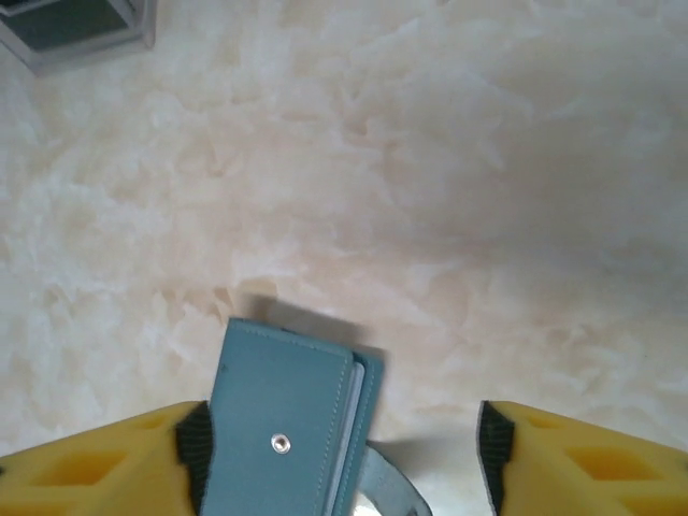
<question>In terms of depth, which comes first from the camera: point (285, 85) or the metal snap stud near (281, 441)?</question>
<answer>The metal snap stud near (281, 441)</answer>
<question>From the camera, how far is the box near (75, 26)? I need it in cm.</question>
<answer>~26.8 centimeters</answer>
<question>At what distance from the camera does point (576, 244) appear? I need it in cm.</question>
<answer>~18.1 centimeters</answer>
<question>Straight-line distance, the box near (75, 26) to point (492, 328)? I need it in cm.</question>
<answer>~31.0 centimeters</answer>
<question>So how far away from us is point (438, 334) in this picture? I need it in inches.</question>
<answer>~7.7 inches</answer>
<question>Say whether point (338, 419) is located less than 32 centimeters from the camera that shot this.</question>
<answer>Yes</answer>
